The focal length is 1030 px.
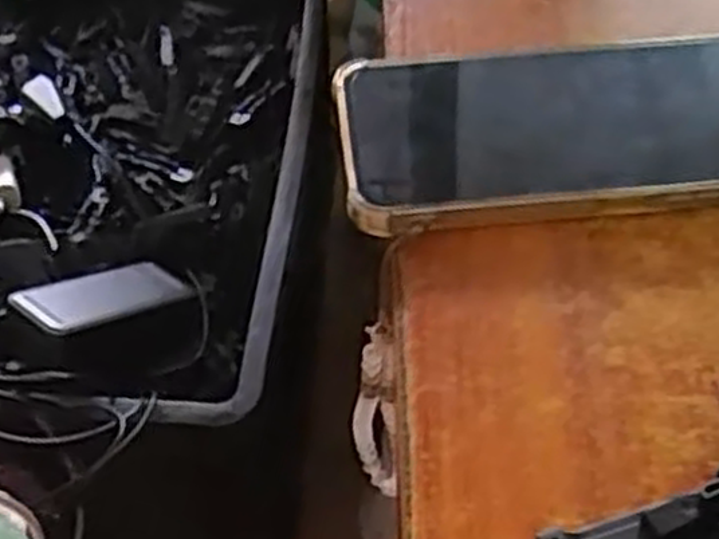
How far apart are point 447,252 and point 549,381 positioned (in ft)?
0.195

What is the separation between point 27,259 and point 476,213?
0.514 m

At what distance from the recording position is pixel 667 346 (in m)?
0.323

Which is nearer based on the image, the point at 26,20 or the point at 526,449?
the point at 526,449

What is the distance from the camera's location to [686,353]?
32.2 centimetres

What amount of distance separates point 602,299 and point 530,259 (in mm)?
28

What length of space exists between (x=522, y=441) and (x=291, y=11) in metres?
0.762

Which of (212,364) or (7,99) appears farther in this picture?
(7,99)

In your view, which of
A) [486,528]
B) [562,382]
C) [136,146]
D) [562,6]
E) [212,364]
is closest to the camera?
[486,528]

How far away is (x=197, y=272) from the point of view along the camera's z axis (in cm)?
78.6

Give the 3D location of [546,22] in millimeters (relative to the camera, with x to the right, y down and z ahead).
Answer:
(79, -104, 439)

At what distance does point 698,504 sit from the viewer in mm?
268

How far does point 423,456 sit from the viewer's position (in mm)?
296

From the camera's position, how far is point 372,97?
384 mm

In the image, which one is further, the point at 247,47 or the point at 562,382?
the point at 247,47

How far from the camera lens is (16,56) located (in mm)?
948

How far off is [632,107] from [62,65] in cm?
70.6

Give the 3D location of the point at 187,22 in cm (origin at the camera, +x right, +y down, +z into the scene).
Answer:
(-16.4, -23.6, 99.6)

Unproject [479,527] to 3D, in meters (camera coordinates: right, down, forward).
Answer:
(0.033, 0.072, 0.282)

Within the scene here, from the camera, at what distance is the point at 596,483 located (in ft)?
0.957

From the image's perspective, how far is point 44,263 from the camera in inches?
30.15

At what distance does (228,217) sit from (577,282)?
1.671 feet

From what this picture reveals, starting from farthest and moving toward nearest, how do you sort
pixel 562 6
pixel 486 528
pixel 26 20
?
1. pixel 26 20
2. pixel 562 6
3. pixel 486 528
